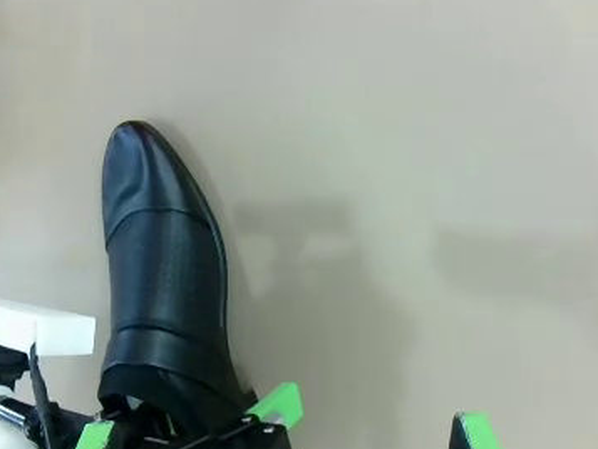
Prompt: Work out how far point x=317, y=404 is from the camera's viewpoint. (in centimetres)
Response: 38.7cm

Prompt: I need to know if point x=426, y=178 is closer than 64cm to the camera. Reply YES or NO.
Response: YES

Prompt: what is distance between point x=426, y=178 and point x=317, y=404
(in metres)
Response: 0.163m

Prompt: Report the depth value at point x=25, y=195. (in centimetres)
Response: 47.1cm

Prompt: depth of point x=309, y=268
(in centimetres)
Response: 37.9cm

